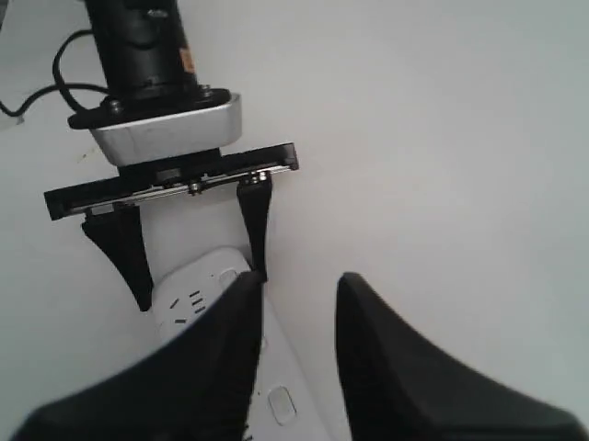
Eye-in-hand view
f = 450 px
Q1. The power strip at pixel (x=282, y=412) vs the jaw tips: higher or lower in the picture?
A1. lower

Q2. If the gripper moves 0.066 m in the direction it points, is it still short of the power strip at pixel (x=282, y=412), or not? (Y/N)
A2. Y

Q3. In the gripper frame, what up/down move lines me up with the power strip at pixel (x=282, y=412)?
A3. down by 0.130 m

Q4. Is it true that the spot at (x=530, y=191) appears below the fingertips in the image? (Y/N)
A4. N

